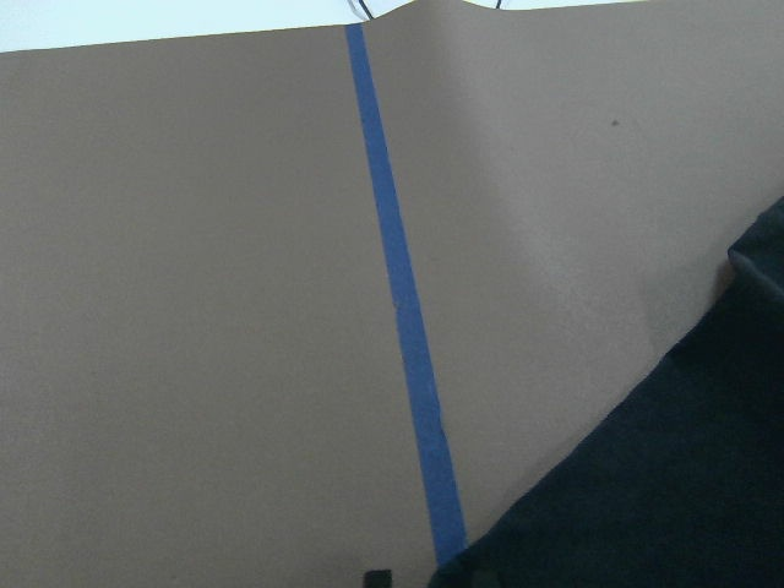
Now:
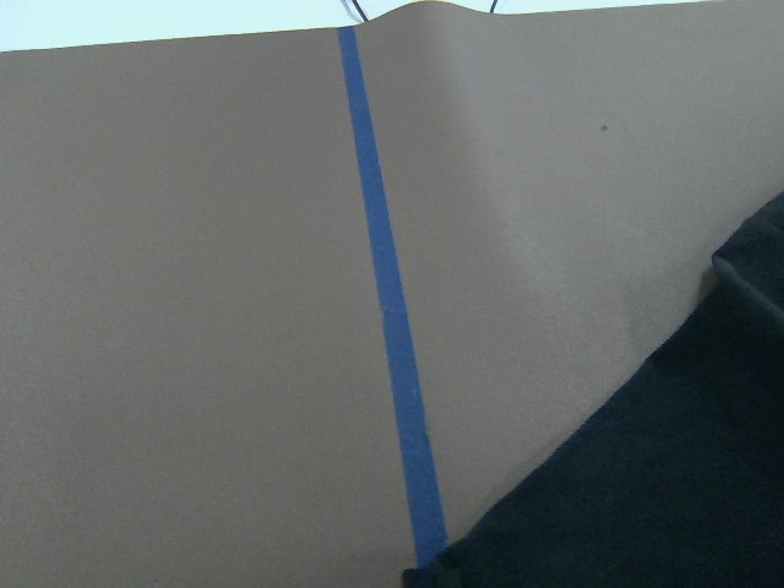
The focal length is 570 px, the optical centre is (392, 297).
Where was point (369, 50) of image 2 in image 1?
[377, 48]
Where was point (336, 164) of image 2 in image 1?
[346, 161]
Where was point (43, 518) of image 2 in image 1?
[58, 516]
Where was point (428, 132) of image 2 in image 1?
[438, 129]
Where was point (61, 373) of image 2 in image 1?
[74, 369]
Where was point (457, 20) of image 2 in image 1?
[465, 17]
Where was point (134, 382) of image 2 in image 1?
[147, 379]
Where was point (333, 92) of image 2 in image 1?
[342, 89]
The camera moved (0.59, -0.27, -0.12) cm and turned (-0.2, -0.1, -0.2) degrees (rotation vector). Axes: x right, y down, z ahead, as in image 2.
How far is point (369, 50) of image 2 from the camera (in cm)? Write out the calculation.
Match in image 1: (377, 48)
Lens distortion: small
Corrected for the turn = (377, 48) rotated by (0.2, 0.1, 0.2) degrees = (379, 46)
Parallax in x = 379 - 369 = 10 px
Pixels from centre = 379 - 392 = -13 px
Depth = (focal length * move right - pixels from centre * move ahead) / parallax = (570 * 0.59 - (-13) * (-0.12)) / 10 = (336.3 - 1.56) / 10 = 334.74 / 10 = 33.5 cm
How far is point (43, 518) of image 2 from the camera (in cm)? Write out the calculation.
Match in image 1: (58, 516)
Lens distortion: small
Corrected for the turn = (58, 516) rotated by (0.2, 0.1, 0.2) degrees = (59, 512)
Parallax in x = 59 - 43 = 16 px
Pixels from centre = 59 - 392 = -333 px
Depth = (focal length * move right - pixels from centre * move ahead) / parallax = (570 * 0.59 - (-333) * (-0.12)) / 16 = (336.3 - 39.96) / 16 = 296.34 / 16 = 18.5 cm
